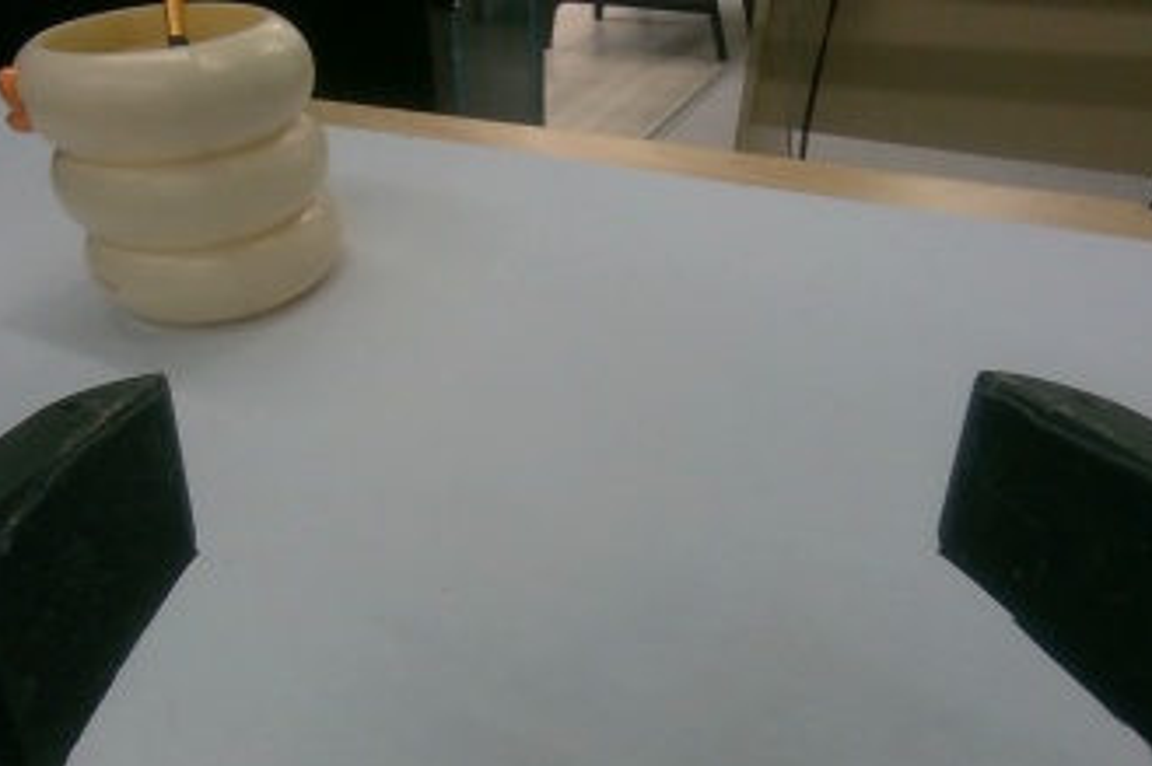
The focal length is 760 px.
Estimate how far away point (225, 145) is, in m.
0.26
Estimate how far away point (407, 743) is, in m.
0.17
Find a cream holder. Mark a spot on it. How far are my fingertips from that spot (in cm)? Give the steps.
Where the fingertips would meet: at (569, 478), depth ≈ 11.2 cm
Cream holder: at (180, 127), depth ≈ 25.0 cm
Forward = object depth − fingertip depth = 25.0 − 11.2 = 13.8 cm
Right of the fingertips ≈ -11.7 cm
Down from the fingertips ≈ -10.6 cm
Straight-line distance = √(forward² + right² + down²) = √(13.8² + (-11.7)² + (-10.6)²) = 21.0 cm
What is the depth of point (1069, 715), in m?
0.17
